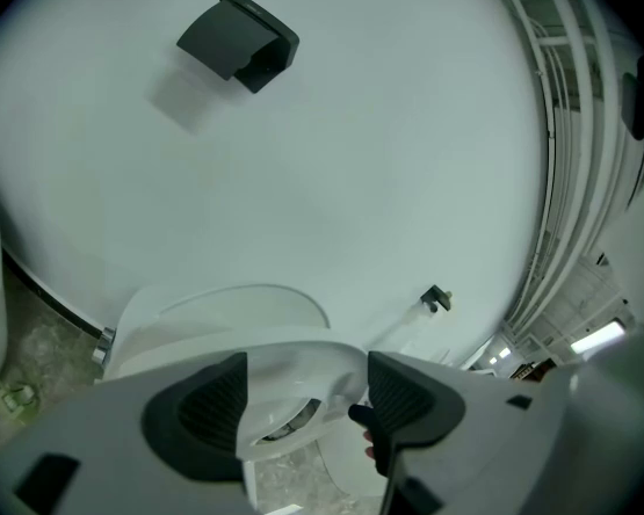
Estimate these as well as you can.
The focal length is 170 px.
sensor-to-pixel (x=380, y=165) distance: 41.8 cm
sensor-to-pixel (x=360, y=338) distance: 78.0 cm
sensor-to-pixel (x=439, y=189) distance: 51.2 cm
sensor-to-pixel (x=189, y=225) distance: 33.7 cm
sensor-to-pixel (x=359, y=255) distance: 53.6 cm
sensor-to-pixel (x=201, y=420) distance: 4.5 cm
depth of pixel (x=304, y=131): 33.1 cm
